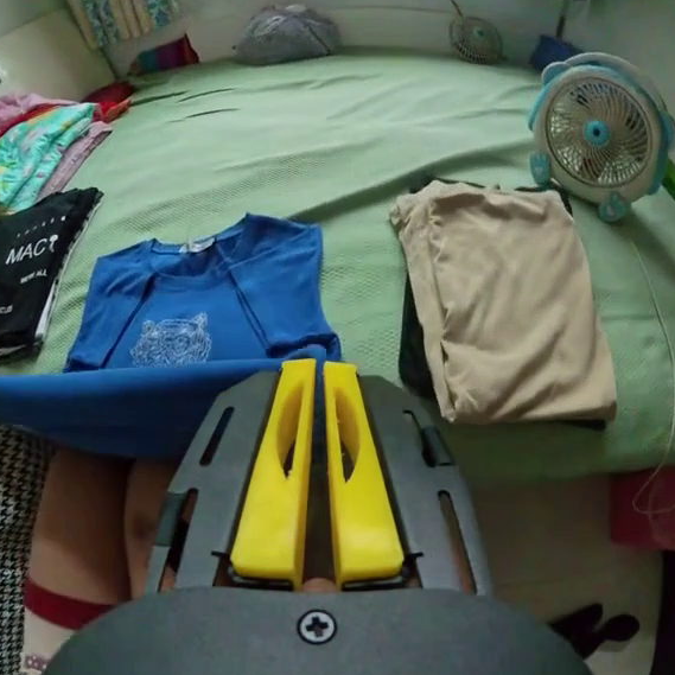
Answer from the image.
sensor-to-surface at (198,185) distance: 57.6 centimeters
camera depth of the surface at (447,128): 65.6 centimeters
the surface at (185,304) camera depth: 43.7 centimeters
